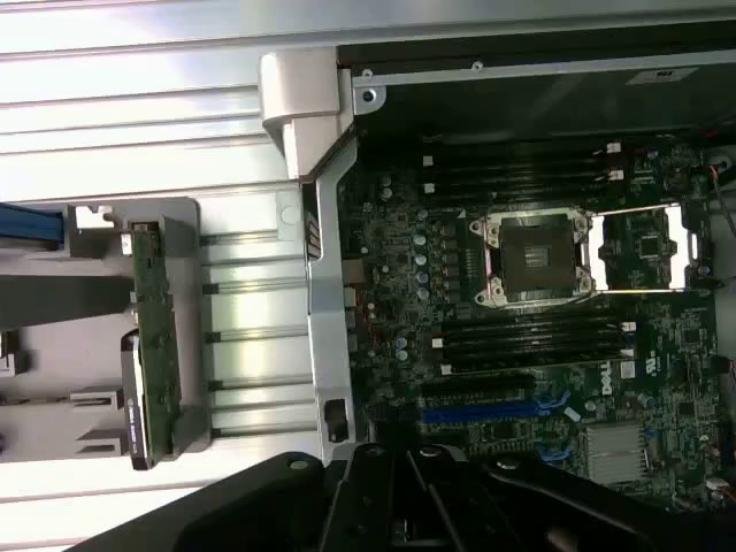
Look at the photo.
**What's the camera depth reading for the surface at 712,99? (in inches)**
11.0 in.

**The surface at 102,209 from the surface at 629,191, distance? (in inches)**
14.6 in.

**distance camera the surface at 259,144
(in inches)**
14.4 in.

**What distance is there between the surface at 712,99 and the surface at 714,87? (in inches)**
1.1 in.

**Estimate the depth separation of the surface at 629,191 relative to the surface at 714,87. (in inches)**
3.9 in.

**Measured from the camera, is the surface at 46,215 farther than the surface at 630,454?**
No.

